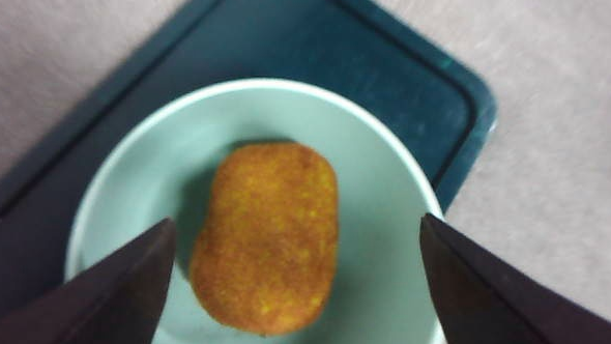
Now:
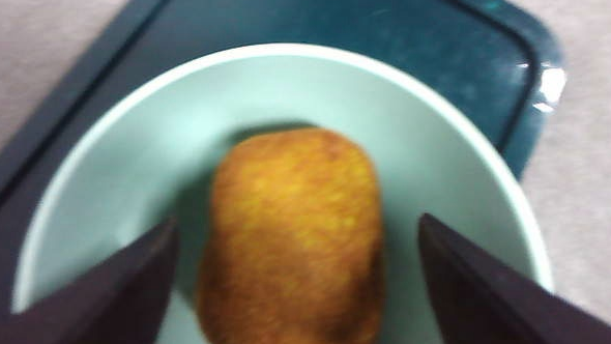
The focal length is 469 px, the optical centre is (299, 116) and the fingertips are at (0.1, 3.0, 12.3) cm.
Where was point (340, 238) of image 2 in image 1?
[304, 225]
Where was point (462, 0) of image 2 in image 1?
[422, 57]
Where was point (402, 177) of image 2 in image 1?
[356, 187]
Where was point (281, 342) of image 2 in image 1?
[254, 297]
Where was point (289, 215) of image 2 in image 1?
[269, 204]
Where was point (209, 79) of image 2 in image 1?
[222, 102]
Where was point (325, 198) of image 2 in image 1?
[297, 195]
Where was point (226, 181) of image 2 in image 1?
[224, 176]
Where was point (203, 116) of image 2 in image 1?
[211, 128]
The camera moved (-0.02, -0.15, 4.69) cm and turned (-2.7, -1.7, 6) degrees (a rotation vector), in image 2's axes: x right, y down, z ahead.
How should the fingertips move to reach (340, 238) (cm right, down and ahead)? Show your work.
Same point in image 1: (304, 225)
Lens distortion: small
Without the rotation = (304, 225) rotated by (2.7, 1.7, -6) degrees = (328, 200)
Shift in y = 200 − 238 = -38 px
Pixels from centre = 200 − 116 = 84 px
Depth = (focal length × move down − pixels from centre × move ahead) / shift = (469 × (-0.15) − 84 × 4.69) / (-38) = (-70.35 − 393.96) / (-38) = -464.31 / (-38) = 12.2 cm
Right of the camera = (x − centre x) × depth / focal length = (340 − 299) × 12.2 / 469 = 1.1 cm
Down from the camera = (y − centre y) × depth / focal length = (238 − 116) × 12.2 / 469 = 3.2 cm
From the fingertips = (right, down, depth) − fingertips = (1.1, 3.2, 12.2) − (0.1, 3.0, 12.3) = (1.0, 0.2, -0.1) cm
Between the fingers? yes
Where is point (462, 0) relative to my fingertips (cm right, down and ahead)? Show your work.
Same point in image 1: (422, 57)
Lens distortion: small
Without the rotation = (422, 57) rotated by (2.7, 1.7, -6) degrees = (430, 20)
Shift in x = 430 − 462 = -32 px
Pixels from centre = 430 − 299 = 131 px
Depth = (focal length × move right − pixels from centre × move ahead) / shift = (469 × (-0.02) − 131 × 4.69) / (-32) = (-9.38 − 614.39) / (-32) = -623.77 / (-32) = 19.5 cm
Right of the camera = (x − centre x) × depth / focal length = (462 − 299) × 19.5 / 469 = 6.8 cm
Down from the camera = (y − centre y) × depth / focal length = (0 − 116) × 19.5 / 469 = -4.8 cm
From the fingertips = (right, down, depth) − fingertips = (6.8, -4.8, 19.5) − (0.1, 3.0, 12.3) = (6.7, -7.8, 7.2) cm
Between the fingers? no
